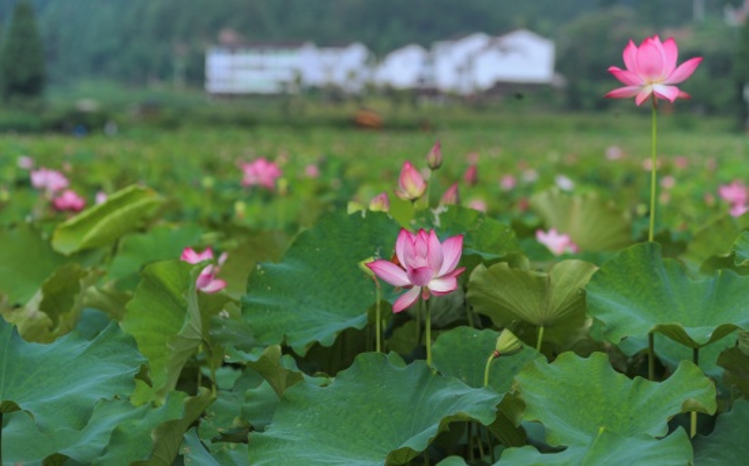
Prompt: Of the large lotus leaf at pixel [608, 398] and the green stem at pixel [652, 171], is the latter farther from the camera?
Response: Yes

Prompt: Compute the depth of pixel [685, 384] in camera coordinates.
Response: 3.41 meters

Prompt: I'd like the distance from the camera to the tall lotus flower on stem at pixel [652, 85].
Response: 4.02 meters

